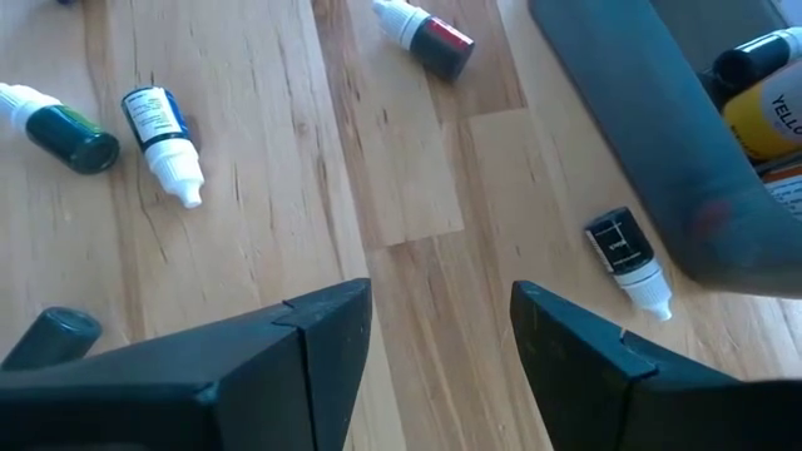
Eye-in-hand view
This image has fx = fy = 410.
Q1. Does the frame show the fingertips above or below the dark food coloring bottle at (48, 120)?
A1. below

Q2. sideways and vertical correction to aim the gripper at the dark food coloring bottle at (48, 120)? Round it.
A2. left: 0.14 m, up: 0.04 m

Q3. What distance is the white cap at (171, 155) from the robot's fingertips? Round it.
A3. about 0.12 m

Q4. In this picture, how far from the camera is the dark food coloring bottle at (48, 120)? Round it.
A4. about 0.15 m

